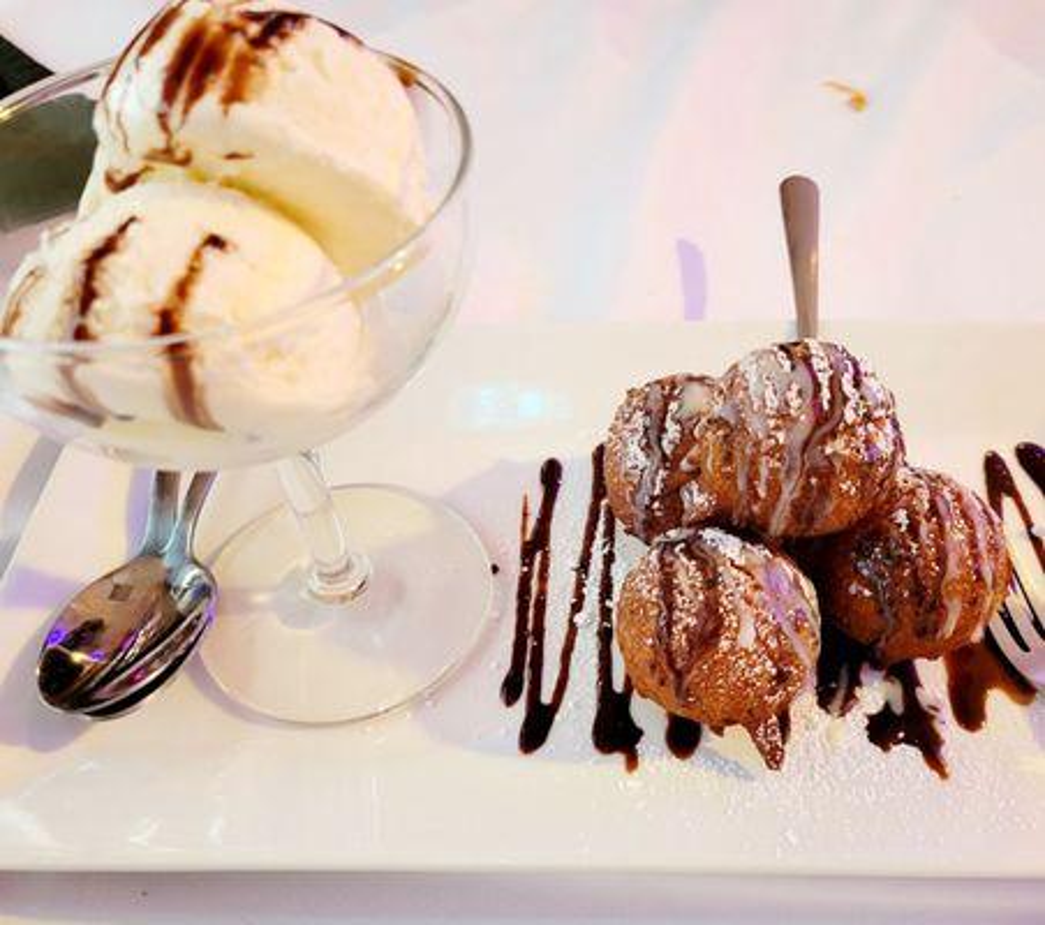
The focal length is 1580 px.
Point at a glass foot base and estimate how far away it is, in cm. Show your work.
Position in the image: (359, 630)
Edges: (204, 662), (488, 563)
Size in pixels = sqrt((488 - 204)**2 + (662 - 563)**2) = 301 px
True size ~ 6.9 cm
Distance = focal length * true size / size in pixels = 1580 * 6.9 / 301 = 36.2 cm
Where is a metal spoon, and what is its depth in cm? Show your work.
Position in the image: (130, 609)
Edges: (58, 708), (213, 477)
Size in pixels = sqrt((213 - 58)**2 + (708 - 477)**2) = 278 px
True size ~ 6.2 cm
Distance = focal length * true size / size in pixels = 1580 * 6.2 / 278 = 35.2 cm
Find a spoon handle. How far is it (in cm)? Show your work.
Position in the image: (803, 248)
Edges: (798, 176), (810, 336)
Size in pixels = sqrt((810 - 798)**2 + (336 - 176)**2) = 160 px
True size ~ 4.4 cm
Distance = focal length * true size / size in pixels = 1580 * 4.4 / 160 = 43.5 cm
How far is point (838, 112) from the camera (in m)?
0.50
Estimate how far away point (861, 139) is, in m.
0.49
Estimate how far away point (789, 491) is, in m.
0.32
